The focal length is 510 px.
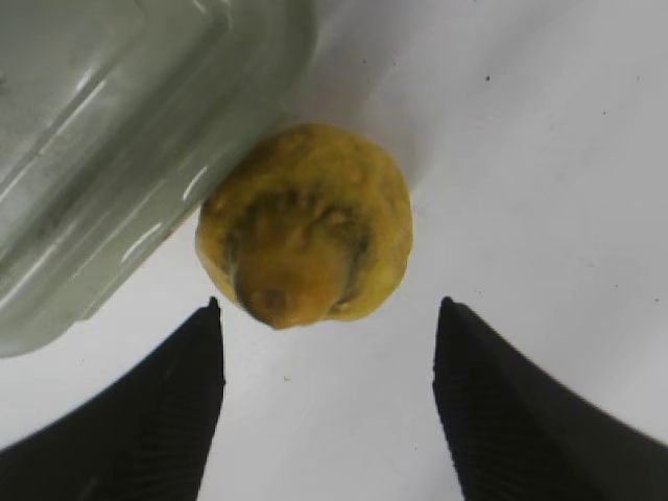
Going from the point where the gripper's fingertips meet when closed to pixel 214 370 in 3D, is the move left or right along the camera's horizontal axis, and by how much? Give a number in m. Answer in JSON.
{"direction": "left", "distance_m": 0.025}

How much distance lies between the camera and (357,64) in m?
0.20

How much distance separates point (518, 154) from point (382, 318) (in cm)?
9.6

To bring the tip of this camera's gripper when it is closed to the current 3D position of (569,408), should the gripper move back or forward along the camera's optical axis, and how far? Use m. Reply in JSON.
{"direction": "back", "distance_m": 0.043}

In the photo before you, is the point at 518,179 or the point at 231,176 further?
the point at 518,179

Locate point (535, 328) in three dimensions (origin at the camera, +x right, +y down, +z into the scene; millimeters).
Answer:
(102, 49, 262)

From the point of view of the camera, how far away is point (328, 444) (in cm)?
26.1

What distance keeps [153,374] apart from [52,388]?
164 mm

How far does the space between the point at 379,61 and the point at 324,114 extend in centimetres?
2.9

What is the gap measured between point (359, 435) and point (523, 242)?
0.417 ft

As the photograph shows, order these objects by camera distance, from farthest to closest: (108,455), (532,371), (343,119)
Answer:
(343,119) → (532,371) → (108,455)

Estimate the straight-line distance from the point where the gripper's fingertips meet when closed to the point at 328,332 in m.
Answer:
0.12

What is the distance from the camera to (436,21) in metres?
0.20

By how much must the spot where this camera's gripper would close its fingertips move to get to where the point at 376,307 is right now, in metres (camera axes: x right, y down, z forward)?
(0.015, 0.001, 0.054)

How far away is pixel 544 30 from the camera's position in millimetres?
208

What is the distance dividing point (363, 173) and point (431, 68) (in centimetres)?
7.0

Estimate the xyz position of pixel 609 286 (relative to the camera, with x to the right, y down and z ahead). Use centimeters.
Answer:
(13.9, 2.8, 26.3)

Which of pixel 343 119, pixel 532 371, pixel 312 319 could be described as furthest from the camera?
pixel 343 119

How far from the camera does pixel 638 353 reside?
0.932 ft

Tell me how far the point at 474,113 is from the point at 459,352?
137 millimetres

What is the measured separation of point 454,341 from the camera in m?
0.11

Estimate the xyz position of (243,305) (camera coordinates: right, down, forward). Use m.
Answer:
(-0.024, 0.019, 0.131)

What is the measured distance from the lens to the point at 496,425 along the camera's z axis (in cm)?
8.6

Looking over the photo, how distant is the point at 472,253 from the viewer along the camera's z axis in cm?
23.9

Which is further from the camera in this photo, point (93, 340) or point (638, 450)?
point (93, 340)

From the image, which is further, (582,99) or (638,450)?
(582,99)

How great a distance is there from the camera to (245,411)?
0.24 m
